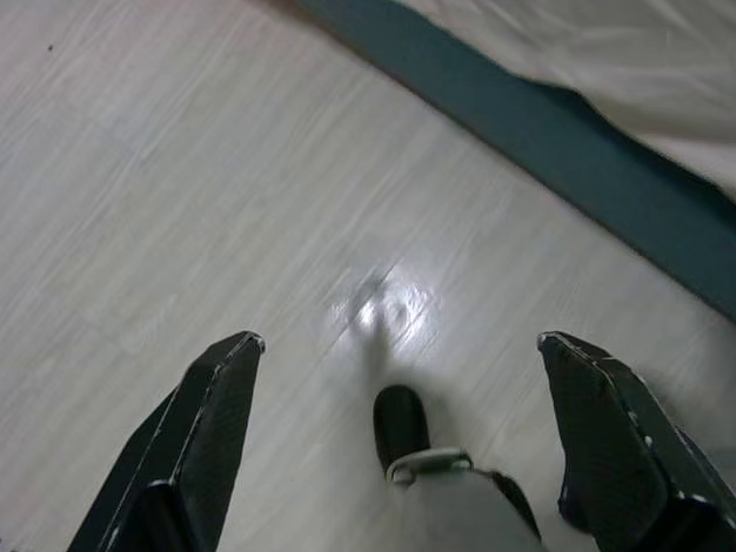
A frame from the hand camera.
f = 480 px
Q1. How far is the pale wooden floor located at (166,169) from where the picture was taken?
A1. 28 inches

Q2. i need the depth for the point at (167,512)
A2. 3 inches

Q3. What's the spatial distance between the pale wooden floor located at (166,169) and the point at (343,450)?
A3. 19 inches

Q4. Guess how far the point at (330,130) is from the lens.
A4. 27 inches

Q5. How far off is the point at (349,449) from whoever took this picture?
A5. 25 inches

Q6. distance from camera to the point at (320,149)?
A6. 27 inches

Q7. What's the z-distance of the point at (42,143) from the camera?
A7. 29 inches

